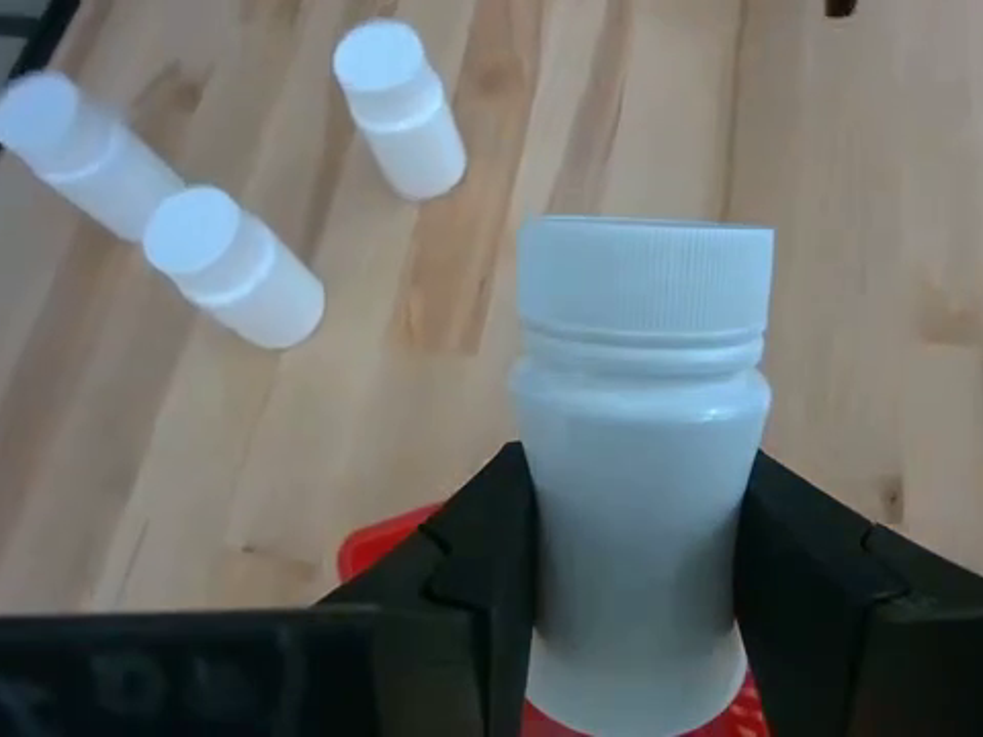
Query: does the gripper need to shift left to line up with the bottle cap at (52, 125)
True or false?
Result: True.
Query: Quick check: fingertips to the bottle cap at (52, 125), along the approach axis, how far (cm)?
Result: Approximately 18.1 cm.
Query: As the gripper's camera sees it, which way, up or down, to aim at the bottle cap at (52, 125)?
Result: Up.
